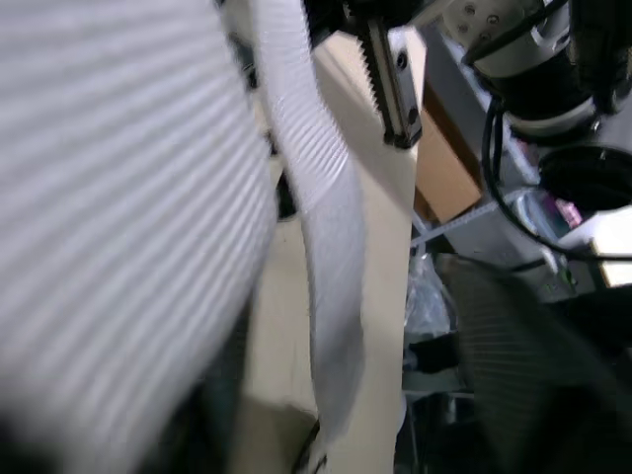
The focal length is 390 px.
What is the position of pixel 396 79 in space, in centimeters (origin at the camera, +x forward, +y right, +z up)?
(17.2, 3.4, 7.0)

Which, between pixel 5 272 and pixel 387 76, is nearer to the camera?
pixel 5 272

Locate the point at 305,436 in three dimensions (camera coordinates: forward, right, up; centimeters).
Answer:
(13.0, -0.5, -6.6)

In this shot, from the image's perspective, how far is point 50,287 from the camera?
48mm

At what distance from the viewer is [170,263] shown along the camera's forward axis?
0.179 feet

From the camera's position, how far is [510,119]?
23.9cm

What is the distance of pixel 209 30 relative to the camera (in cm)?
6.2

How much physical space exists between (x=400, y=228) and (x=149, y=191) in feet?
0.68

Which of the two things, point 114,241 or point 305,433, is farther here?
point 305,433

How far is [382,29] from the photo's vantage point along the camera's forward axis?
153 millimetres

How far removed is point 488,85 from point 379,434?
0.20m

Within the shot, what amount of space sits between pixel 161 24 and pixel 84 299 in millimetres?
39

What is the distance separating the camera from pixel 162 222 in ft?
0.17

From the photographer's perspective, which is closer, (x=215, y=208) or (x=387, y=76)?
(x=215, y=208)

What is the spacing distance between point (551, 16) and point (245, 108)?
0.585ft

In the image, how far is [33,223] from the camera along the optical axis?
0.05 meters

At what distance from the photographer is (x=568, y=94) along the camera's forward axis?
0.21 meters

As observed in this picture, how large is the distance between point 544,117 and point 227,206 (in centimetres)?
22.5

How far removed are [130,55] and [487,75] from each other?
0.21 m

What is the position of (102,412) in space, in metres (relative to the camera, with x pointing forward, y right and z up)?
(0.049, -0.028, -0.022)

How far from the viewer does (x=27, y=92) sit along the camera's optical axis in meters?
0.05
